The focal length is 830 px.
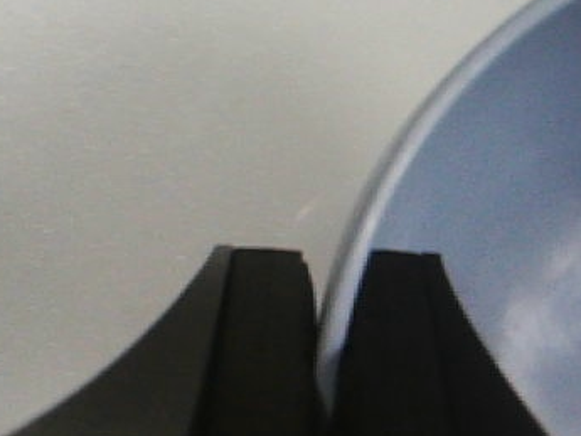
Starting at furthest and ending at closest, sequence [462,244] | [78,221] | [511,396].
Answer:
[78,221], [462,244], [511,396]

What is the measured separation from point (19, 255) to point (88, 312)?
0.030 m

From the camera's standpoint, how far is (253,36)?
0.984ft

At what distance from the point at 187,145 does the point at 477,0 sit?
121mm

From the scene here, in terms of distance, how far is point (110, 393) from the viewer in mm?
86

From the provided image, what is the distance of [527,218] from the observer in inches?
6.25

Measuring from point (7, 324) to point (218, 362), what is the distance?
0.702 feet

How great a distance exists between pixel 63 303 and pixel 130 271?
24mm

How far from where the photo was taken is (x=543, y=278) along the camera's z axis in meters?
0.164

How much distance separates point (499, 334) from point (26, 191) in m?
0.186

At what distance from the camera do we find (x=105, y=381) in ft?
0.287

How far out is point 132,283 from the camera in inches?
11.52

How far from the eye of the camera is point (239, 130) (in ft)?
0.977

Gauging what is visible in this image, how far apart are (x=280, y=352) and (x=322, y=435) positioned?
0.010 metres

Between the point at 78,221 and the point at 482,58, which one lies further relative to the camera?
the point at 78,221

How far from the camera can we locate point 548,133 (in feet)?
0.492

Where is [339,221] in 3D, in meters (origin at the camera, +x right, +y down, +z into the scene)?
(0.018, 0.001, 0.298)

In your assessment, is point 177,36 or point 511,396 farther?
point 177,36

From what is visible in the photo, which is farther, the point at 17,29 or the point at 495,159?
the point at 17,29

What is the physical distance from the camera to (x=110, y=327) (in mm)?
292

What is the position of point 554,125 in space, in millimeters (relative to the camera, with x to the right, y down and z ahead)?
(48, -17, 149)

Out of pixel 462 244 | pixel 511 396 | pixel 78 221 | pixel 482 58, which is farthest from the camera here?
pixel 78 221

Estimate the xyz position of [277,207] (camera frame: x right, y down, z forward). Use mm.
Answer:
(-5, -4, 297)
